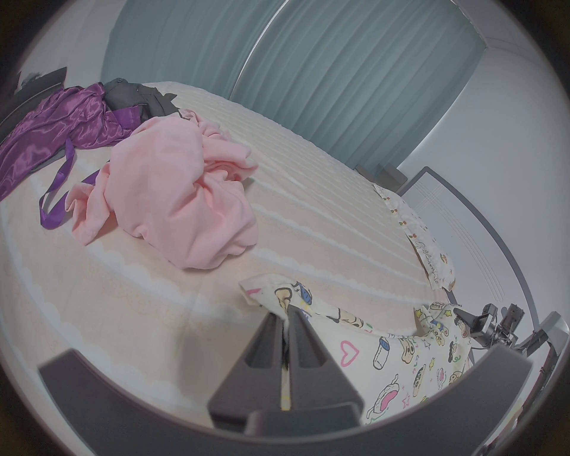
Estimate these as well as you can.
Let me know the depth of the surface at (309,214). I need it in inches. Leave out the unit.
11.6

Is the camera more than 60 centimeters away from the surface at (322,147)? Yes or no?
yes

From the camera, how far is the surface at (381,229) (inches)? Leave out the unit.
19.3

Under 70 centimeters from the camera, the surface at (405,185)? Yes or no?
no

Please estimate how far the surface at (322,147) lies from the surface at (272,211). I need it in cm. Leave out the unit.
128.1

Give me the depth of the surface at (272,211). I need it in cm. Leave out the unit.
24.4

